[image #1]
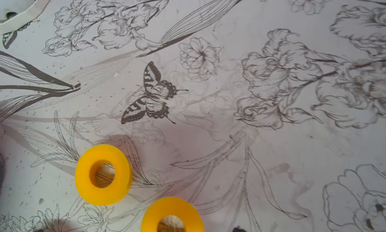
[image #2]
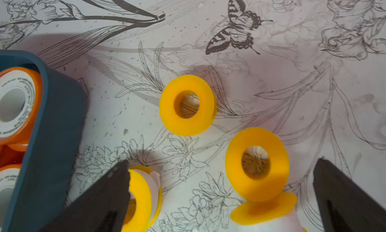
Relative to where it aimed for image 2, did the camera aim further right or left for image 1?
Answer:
Right
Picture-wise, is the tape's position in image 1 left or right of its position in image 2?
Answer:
Left
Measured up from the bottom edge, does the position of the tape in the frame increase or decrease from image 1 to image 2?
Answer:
Increase
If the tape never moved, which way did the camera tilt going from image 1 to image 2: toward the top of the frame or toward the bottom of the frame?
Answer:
Toward the bottom of the frame
